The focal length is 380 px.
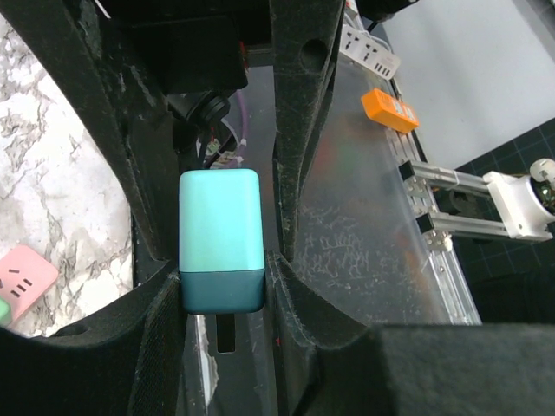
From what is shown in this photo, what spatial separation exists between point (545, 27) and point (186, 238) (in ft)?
7.57

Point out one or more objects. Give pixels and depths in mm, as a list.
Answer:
- prong [225, 334]: 122 mm

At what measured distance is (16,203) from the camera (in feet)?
1.11

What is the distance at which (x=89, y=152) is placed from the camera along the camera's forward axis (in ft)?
1.33

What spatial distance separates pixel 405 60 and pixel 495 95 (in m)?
0.60

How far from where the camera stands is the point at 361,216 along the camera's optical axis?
623mm

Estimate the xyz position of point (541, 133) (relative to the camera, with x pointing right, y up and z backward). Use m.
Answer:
(1.208, 0.344, -1.827)

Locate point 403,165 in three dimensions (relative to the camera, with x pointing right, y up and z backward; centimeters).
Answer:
(23.9, 8.0, -74.2)

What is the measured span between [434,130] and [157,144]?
2.31 meters

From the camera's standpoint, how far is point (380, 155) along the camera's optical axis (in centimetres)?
73.2

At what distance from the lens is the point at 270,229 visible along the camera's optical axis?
499 millimetres

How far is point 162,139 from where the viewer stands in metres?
0.15

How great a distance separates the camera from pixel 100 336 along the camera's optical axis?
64 mm

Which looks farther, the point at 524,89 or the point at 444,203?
the point at 524,89

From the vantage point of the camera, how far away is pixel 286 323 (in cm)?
8.2

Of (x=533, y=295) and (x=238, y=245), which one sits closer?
(x=238, y=245)

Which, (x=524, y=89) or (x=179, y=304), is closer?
(x=179, y=304)

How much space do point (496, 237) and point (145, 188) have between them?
0.86 metres
